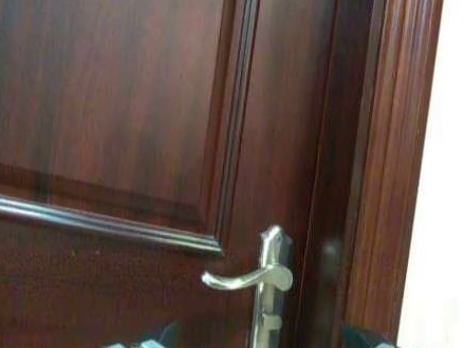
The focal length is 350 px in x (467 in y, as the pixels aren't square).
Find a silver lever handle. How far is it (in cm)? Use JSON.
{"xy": [275, 274], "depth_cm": 46.7}
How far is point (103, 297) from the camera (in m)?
0.445
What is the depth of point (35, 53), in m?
0.419
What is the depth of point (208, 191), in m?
0.478
